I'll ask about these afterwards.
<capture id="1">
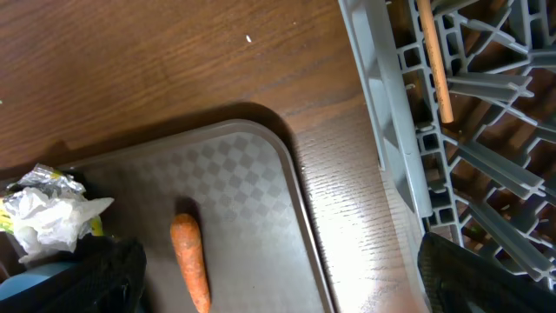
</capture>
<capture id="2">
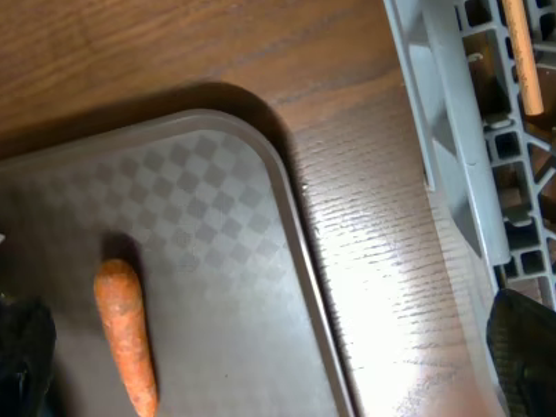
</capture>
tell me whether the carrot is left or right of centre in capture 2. left
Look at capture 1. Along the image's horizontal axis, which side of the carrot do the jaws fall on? right
